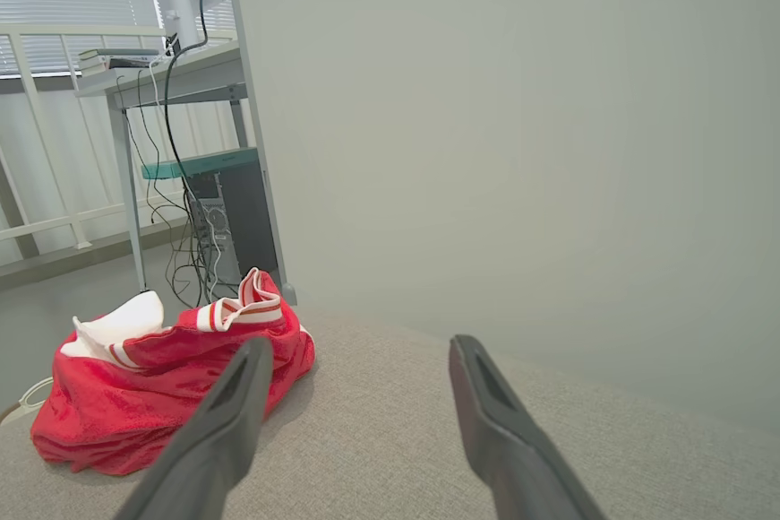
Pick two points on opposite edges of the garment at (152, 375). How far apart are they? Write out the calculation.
Actual size ≈ 21.4 cm
Edges: (33, 422), (298, 319)
Size in the image = √((298 - 33)² + (422 - 319)²) = 284 px
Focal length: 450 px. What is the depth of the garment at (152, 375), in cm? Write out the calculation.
Distance from the camera = focal length · actual size / size in the image = 450 · 21.4 / 284 = 33.9 cm
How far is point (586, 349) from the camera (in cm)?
63.1
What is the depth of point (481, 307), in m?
0.72
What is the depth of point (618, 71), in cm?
50.9
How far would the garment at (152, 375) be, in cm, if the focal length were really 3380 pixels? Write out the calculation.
Distance from the camera = focal length · actual size / size in the image = 3380 · 21.4 / 284 = 254.7 cm
